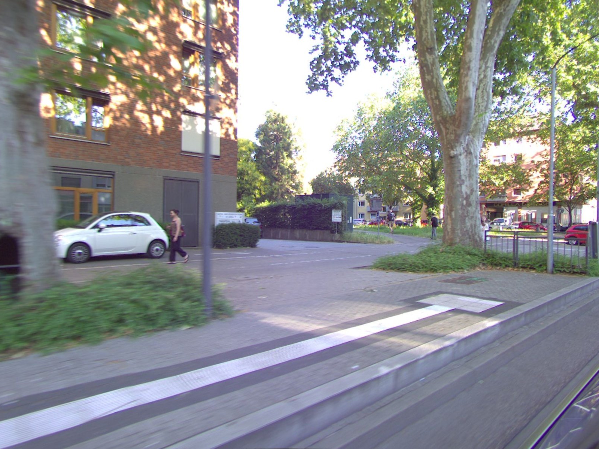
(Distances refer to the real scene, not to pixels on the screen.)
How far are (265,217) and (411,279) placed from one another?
22.1 m

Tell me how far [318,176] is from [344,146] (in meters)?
5.55

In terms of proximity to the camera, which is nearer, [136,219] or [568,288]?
[568,288]

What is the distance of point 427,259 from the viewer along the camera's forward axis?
9317mm

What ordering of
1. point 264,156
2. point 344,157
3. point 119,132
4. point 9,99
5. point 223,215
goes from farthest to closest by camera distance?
1. point 344,157
2. point 264,156
3. point 223,215
4. point 119,132
5. point 9,99

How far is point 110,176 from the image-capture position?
48.2 ft

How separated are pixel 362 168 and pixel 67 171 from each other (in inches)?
1970

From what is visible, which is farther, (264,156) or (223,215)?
(264,156)

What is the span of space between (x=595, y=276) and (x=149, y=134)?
1541 cm

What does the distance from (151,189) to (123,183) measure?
1.15 metres

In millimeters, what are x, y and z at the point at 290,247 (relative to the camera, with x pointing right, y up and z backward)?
(-428, -998, -17089)

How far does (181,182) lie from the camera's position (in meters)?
16.5

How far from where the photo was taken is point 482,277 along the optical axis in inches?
305

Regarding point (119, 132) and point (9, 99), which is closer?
point (9, 99)

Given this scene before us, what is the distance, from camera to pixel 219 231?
16.0 m

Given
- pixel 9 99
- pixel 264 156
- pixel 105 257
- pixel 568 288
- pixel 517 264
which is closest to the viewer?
pixel 9 99

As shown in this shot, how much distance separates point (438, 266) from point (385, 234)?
1835 cm

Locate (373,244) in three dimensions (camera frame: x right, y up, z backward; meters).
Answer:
(3.90, -1.00, -19.98)

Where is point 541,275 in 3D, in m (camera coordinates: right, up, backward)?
(5.09, -1.03, -8.04)

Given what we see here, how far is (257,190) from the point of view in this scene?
42686mm

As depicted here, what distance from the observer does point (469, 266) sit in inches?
364

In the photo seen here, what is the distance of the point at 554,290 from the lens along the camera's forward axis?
6.29 metres

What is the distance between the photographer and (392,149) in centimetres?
4540
